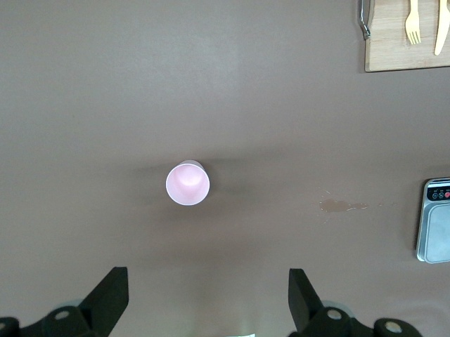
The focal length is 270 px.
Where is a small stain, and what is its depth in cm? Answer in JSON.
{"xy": [328, 205], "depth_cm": 60.5}
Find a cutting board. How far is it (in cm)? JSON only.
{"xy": [389, 50], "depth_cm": 52.1}
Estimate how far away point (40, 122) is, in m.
0.509
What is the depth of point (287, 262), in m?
0.633
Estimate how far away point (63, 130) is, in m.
0.516
